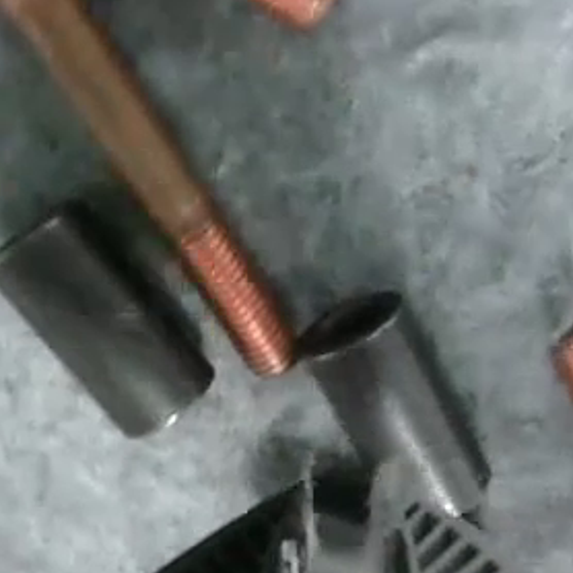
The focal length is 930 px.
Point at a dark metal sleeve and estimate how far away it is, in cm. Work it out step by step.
Location: (110, 324)
Edges: (29, 231), (183, 407)
Size in the image = √((183 − 29)² + (407 − 231)²) = 234 px
Actual size ≈ 3.5 cm
Distance = focal length × actual size ÷ size in the image = 930 × 3.5 ÷ 234 = 13.9 cm
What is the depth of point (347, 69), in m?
0.136
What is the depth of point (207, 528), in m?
0.170
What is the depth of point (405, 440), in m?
0.146
